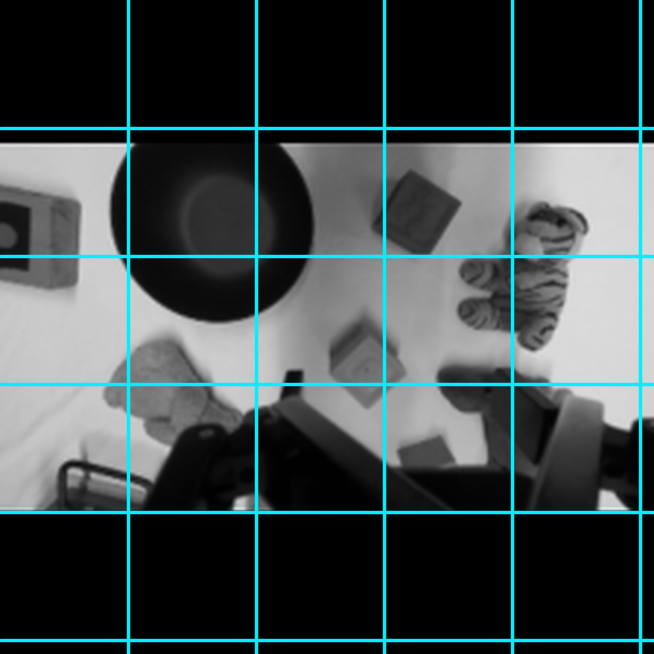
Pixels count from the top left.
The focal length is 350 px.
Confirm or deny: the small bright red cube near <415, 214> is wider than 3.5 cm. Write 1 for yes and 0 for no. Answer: 1
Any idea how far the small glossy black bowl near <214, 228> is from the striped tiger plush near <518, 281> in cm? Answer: 29.7
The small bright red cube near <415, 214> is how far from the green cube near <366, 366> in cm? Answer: 14.9
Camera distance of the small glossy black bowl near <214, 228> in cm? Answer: 36.1
